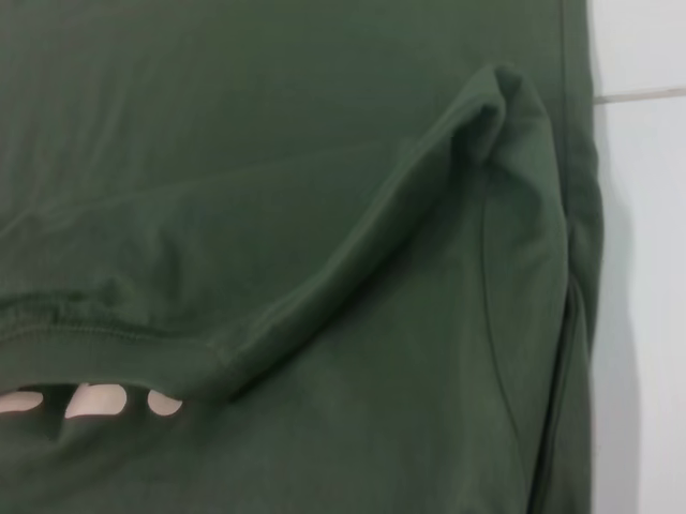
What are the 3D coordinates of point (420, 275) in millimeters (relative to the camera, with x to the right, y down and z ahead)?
(28, 7, 257)

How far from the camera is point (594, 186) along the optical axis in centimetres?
25.1

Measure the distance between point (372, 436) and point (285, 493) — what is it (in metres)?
0.04

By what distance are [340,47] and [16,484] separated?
25.2cm

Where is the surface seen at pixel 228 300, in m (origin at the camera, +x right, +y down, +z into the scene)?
(-0.052, 0.018, 0.280)

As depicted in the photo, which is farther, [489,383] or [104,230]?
[104,230]

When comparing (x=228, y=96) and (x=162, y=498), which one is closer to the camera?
(x=162, y=498)

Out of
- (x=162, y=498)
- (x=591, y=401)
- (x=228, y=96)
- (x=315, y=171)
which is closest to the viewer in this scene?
(x=591, y=401)

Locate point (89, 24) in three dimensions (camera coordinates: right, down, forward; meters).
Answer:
(-0.170, -0.154, 0.428)

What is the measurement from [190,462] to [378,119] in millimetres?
171

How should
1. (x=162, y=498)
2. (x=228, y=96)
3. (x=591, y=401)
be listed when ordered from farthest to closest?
(x=228, y=96), (x=162, y=498), (x=591, y=401)

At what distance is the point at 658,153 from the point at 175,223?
0.697ft

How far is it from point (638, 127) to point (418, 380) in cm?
13.4

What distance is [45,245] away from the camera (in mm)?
331

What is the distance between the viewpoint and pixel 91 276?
31.1 cm

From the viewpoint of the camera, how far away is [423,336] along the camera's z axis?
0.24m

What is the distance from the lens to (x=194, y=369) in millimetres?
266

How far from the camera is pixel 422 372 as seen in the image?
0.24 metres

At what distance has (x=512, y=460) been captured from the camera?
209 millimetres

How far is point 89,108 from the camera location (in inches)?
14.97

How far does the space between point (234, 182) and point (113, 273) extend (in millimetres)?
71

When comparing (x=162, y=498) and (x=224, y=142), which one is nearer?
(x=162, y=498)

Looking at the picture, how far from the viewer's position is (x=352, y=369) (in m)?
0.25
